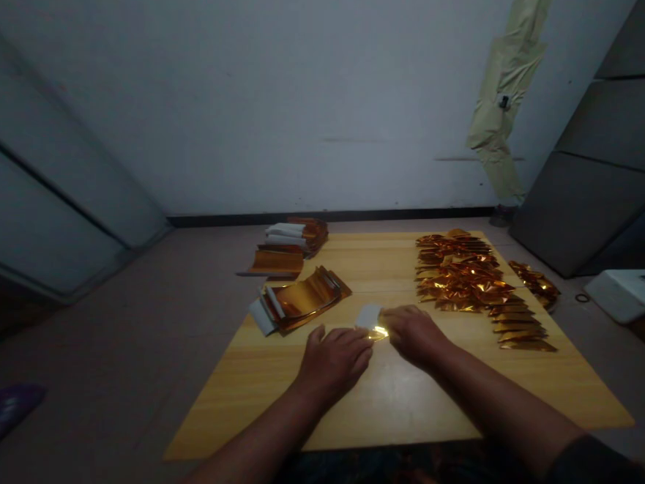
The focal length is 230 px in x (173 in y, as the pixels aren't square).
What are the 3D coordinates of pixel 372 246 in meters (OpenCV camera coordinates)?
(0.141, 0.016, 0.656)

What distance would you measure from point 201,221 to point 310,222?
1579 mm

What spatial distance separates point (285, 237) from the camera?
630 millimetres

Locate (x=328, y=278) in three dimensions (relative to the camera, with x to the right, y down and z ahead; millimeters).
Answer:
(13, 103, 514)

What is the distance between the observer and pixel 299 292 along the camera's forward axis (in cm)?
50.9

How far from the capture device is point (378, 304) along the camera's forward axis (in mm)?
457

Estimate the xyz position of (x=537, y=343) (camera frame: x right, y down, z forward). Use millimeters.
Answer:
(361, 236, 304)

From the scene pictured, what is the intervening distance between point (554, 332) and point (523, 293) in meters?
0.109

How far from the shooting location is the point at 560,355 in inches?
11.04

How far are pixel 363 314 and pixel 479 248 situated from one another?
1.295ft

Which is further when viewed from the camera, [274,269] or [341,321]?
[274,269]

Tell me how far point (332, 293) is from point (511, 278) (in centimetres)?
41.4

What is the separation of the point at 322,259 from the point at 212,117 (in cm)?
141.1

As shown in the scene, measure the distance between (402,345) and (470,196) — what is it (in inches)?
67.71

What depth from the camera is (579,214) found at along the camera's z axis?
2.666ft

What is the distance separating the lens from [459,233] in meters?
0.623

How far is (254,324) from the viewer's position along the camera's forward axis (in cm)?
49.2

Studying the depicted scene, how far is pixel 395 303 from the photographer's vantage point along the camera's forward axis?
1.474 feet

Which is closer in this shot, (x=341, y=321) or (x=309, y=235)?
(x=341, y=321)

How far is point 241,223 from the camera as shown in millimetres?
2085
